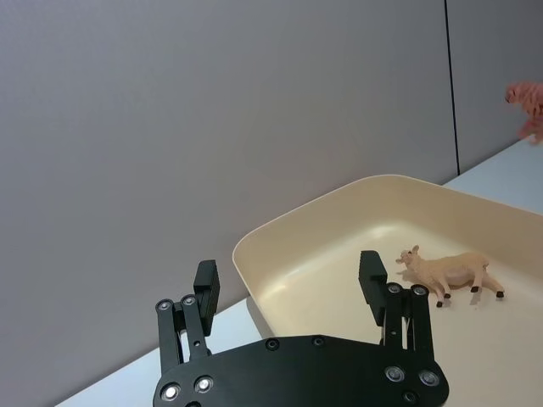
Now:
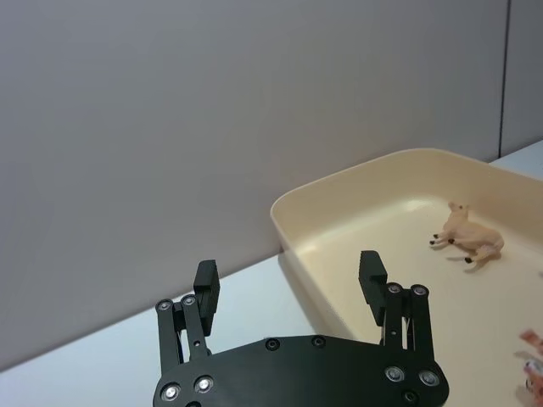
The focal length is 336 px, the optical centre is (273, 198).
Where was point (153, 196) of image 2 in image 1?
[104, 250]
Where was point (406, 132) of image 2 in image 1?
[366, 159]
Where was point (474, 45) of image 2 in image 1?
[421, 71]
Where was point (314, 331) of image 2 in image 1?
hidden
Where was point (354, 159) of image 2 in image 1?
[316, 191]
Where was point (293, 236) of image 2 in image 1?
[258, 278]
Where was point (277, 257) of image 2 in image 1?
[245, 300]
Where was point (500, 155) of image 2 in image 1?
[458, 173]
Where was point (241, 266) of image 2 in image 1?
hidden
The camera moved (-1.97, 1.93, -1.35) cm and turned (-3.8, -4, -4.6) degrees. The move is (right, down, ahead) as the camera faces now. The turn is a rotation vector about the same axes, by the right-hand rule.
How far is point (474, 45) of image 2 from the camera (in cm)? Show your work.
Match in image 1: (421, 71)
Lens distortion: small
Without the rotation = (421, 71) rotated by (3.8, 4, 4.6) degrees = (466, 54)
Parallax in y = 54 - 45 = 9 px, too small to triangulate
Depth by eye ≈ 44.8 cm
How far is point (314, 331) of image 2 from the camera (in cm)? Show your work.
Match in image 1: hidden, so can't triangulate
Depth by eye ≈ 32.8 cm
